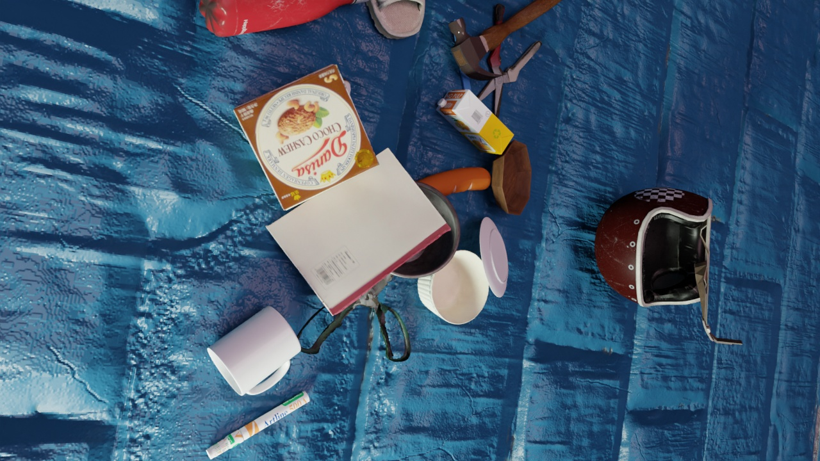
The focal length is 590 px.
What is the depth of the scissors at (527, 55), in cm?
102.3
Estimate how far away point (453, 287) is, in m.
0.902
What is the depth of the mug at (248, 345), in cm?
76.1
